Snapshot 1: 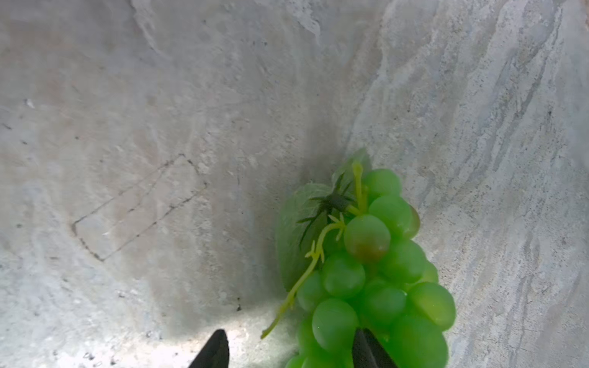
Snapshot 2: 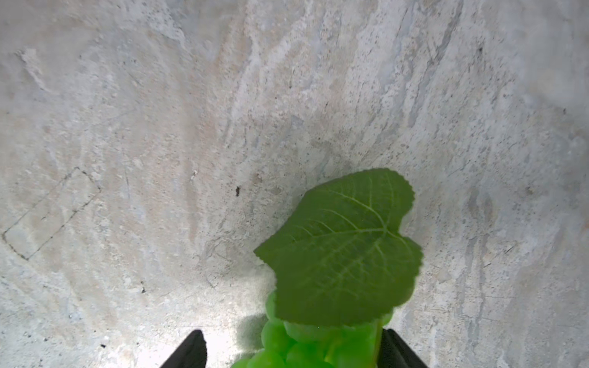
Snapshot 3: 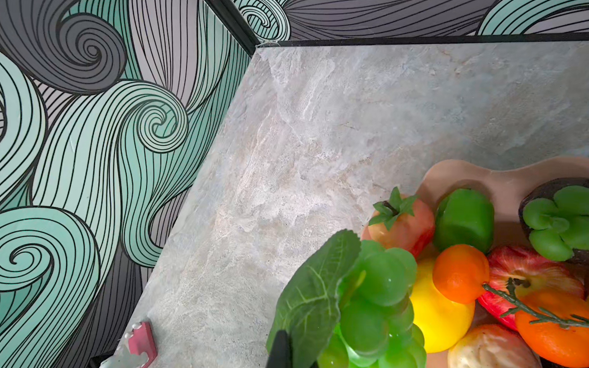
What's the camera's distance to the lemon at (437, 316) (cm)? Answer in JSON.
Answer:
{"answer_cm": 21.1}
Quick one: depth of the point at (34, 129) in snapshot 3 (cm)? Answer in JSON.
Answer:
{"answer_cm": 38.2}
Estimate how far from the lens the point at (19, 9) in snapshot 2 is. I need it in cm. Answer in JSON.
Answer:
{"answer_cm": 14.5}
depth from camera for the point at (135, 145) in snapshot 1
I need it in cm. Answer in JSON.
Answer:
{"answer_cm": 11.3}
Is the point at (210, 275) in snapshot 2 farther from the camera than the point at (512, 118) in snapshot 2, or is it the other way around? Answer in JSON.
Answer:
{"answer": "point at (512, 118) in snapshot 2"}
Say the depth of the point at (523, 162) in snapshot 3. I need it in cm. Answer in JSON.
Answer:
{"answer_cm": 28.3}
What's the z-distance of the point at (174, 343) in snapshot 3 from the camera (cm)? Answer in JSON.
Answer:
{"answer_cm": 42.8}
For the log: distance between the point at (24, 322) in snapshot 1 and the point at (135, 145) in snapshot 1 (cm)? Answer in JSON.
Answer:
{"answer_cm": 7.9}
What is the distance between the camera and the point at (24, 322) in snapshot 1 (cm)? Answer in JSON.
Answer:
{"answer_cm": 10.0}
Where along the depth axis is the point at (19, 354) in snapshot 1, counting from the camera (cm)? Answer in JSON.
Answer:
{"answer_cm": 9.9}
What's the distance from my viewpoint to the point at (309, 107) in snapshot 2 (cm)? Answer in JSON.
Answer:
{"answer_cm": 16.2}
